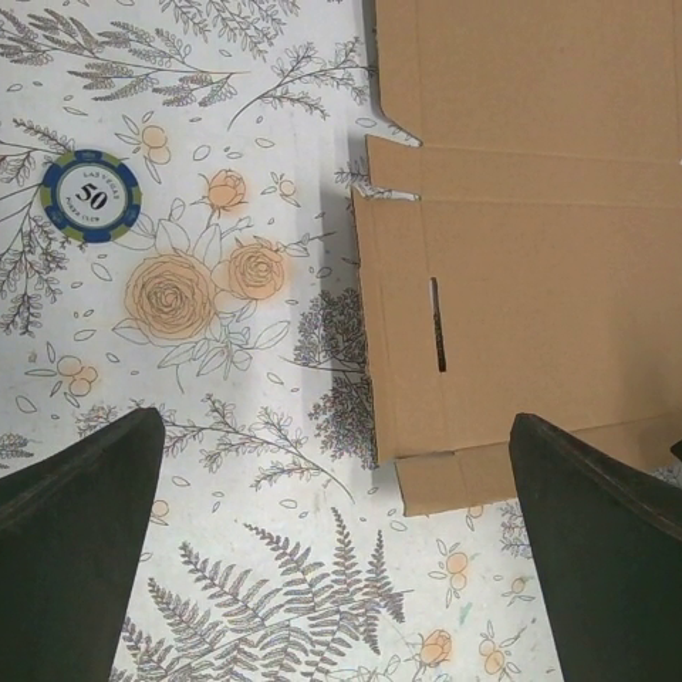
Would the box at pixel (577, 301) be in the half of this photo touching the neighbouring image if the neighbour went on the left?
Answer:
no
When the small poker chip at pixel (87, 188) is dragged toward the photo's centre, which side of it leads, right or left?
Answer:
right
